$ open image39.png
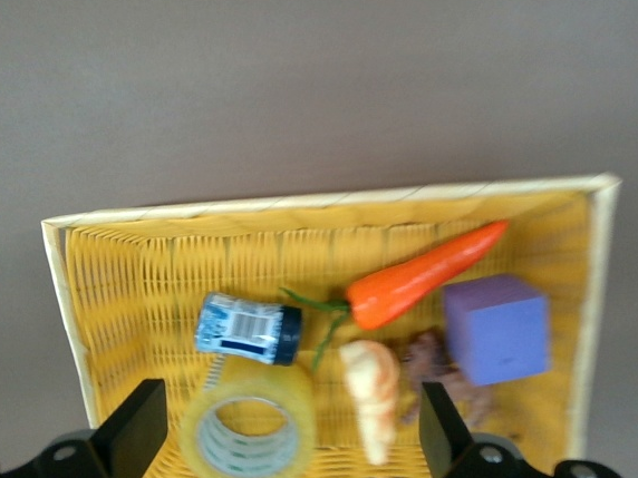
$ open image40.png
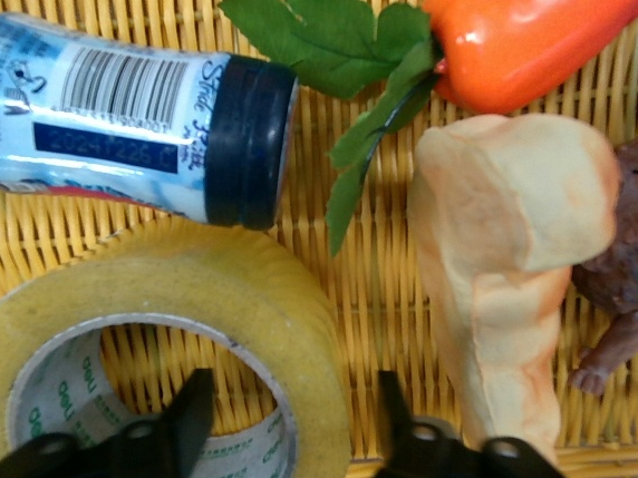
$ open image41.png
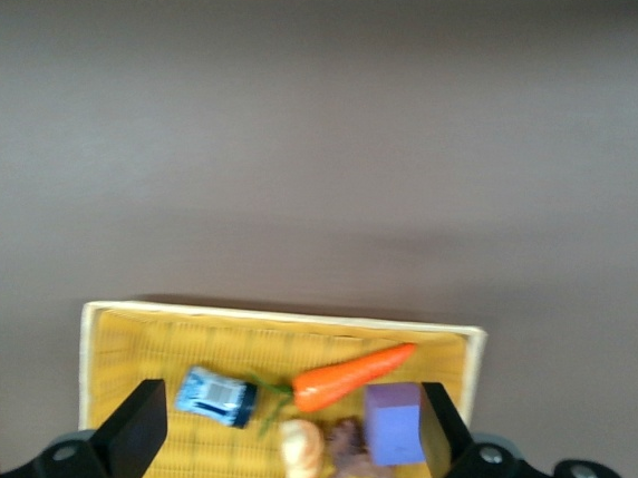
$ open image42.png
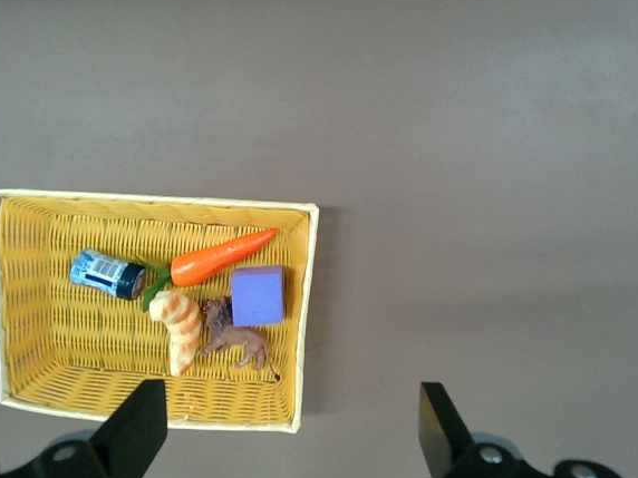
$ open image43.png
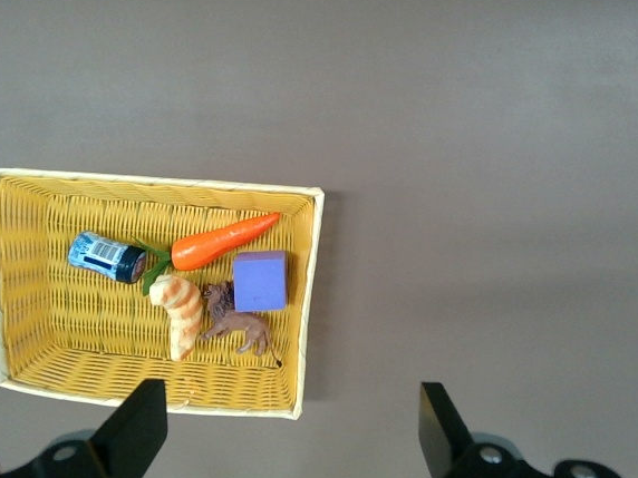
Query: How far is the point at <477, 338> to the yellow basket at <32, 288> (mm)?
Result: ~594 millimetres
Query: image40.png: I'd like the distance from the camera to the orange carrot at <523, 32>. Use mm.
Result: ~107 millimetres
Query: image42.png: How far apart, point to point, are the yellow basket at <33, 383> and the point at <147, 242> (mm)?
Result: ~245 millimetres
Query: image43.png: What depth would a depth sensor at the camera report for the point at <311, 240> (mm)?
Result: ~504 millimetres
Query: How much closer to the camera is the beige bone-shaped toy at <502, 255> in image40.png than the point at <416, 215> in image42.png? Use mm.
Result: 482 millimetres
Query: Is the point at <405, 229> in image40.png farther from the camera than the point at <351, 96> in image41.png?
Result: no
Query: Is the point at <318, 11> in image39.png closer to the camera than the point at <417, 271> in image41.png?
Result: yes
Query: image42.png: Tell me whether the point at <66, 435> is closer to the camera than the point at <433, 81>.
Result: no
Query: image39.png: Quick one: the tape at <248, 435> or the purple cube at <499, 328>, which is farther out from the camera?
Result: the tape
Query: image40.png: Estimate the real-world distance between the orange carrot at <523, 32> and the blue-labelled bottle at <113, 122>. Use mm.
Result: ~104 millimetres
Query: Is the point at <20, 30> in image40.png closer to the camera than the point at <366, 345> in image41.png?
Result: yes
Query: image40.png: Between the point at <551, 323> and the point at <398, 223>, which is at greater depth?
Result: the point at <398, 223>
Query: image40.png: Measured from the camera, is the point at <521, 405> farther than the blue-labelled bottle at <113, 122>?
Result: yes
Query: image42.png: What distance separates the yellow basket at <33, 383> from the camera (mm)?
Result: ~580 millimetres
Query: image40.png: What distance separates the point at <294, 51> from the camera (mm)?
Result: ~126 millimetres
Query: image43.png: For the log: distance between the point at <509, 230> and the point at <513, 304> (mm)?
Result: ~100 millimetres
